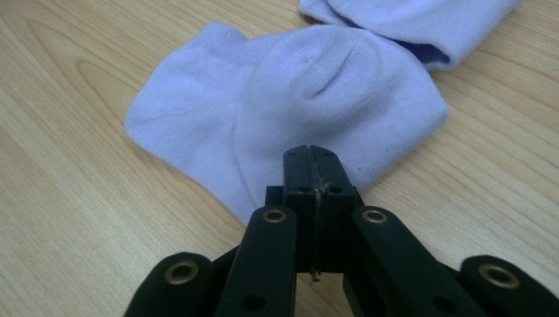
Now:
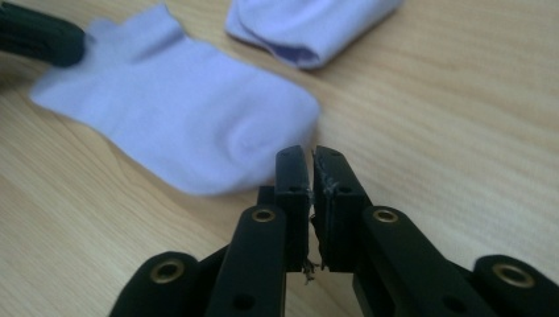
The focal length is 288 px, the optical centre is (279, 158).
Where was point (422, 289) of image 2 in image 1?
on the gripper
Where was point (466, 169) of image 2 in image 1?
out of view
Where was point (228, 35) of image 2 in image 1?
[312, 15]
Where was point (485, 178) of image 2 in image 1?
out of view
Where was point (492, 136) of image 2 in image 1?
out of view
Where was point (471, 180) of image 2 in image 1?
out of view
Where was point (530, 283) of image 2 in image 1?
on the gripper
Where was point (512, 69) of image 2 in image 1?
out of view
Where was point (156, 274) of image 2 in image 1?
on the gripper
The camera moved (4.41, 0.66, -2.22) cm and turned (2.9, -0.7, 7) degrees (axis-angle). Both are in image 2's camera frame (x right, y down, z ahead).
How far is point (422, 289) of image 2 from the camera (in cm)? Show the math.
In image 1: it moves with the camera, so can't triangulate
Depth by eye ≈ 4.8 cm
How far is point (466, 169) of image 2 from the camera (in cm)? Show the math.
In image 1: out of view, so can't triangulate
Depth by eye ≈ 13.0 cm
